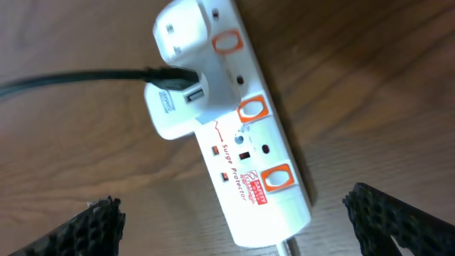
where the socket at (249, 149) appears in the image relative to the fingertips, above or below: Above.
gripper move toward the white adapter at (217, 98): 0.5 centimeters to the left / 2.7 centimeters up / 6.8 centimeters forward.
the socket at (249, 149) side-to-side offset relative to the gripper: 1.7 centimeters to the right.
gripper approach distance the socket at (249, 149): 7.9 centimeters.
